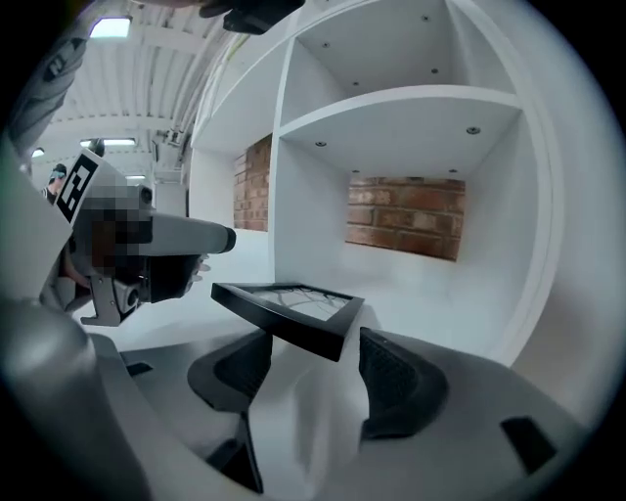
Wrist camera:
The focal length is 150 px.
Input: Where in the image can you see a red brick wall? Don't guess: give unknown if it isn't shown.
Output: [405, 215]
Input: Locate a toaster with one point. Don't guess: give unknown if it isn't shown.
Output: unknown
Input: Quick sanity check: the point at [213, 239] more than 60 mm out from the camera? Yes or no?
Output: Yes
